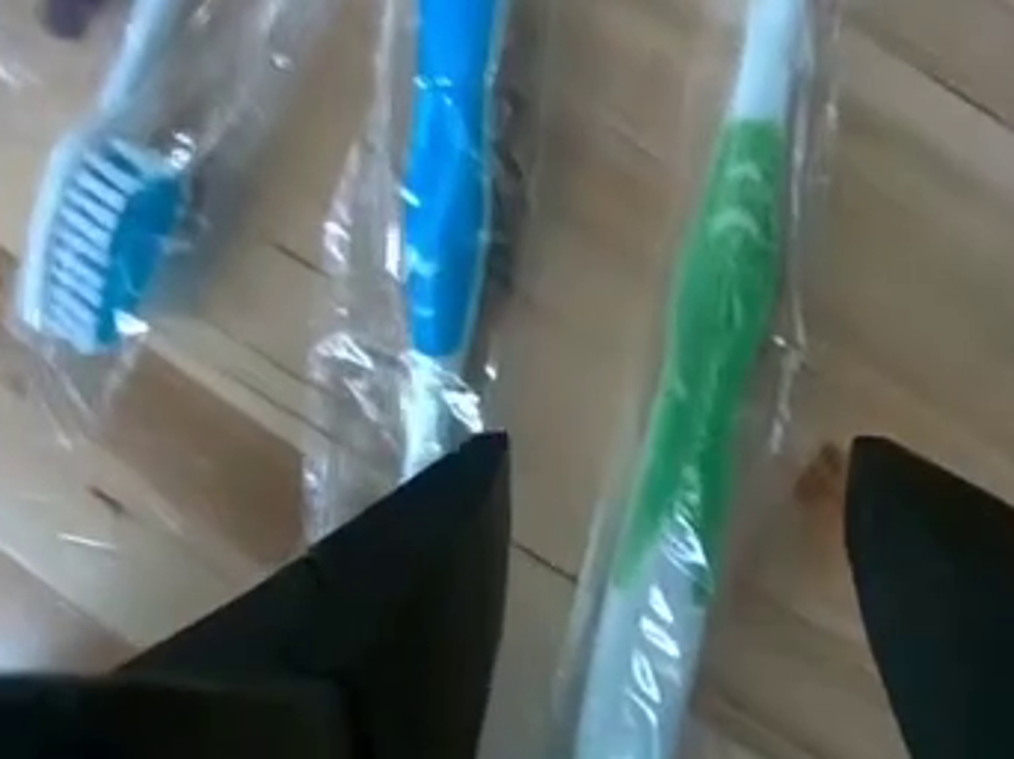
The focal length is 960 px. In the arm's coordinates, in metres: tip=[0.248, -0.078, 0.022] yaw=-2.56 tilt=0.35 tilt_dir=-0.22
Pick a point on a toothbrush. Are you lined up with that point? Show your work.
Toothbrush: at (650, 621)
Where the gripper would land: (718, 461)
Gap right in the image ≈ -0.009 m
Gap up in the image ≈ -0.023 m
Image right, in the arm's axes = (cos(yaw), sin(yaw)) = (cos(-2.56), sin(-2.56)) = (-0.836, -0.549)
Image up, in the arm's axes = (-sin(yaw), cos(yaw)) = (0.549, -0.836)
Move = gap right × image right + gap up × image up = -0.009 × (-0.836, -0.549) + (-0.023) × (0.549, -0.836) = (-0.005, 0.024) m
Target = tip + move = (0.248, -0.078) + (-0.005, 0.024) = (0.243, -0.054) m
Length of the move = √((-0.005)² + 0.024²) = 0.025 m
Lined up (within 0.02 m)? 0.025 ≥ 0.02, so no
